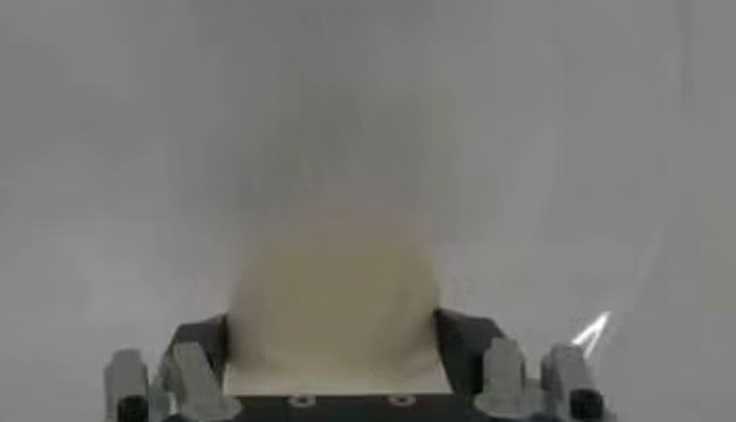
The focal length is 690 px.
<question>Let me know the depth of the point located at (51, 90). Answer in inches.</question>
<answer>9 inches.</answer>
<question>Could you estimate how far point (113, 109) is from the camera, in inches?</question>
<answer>9 inches.</answer>
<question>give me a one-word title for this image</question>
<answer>Gripper</answer>
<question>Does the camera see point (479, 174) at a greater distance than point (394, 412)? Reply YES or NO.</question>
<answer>YES.</answer>
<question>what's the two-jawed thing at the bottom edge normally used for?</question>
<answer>gripping and picking things up</answer>
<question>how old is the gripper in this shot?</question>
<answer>can't tell from the photo</answer>
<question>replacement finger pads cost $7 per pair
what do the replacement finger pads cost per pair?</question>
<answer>$7</answer>
